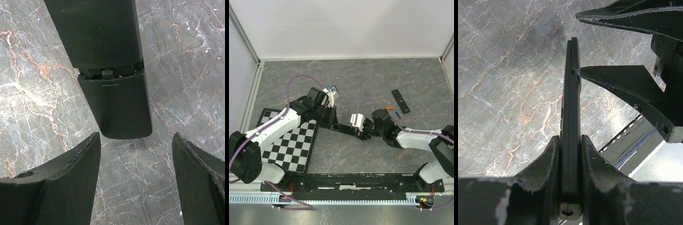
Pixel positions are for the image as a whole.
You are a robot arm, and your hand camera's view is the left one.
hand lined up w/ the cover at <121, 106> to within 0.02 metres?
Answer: Nope.
